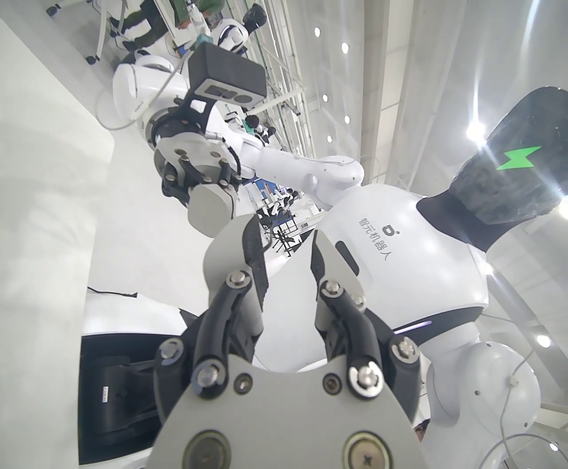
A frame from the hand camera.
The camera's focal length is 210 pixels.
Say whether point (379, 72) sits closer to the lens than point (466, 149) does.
Nope.
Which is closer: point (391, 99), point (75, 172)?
Point (75, 172).
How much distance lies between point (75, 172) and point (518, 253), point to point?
Approx. 5.00 m.
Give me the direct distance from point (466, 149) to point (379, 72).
Approx. 2.30 m.
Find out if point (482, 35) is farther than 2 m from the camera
Yep.
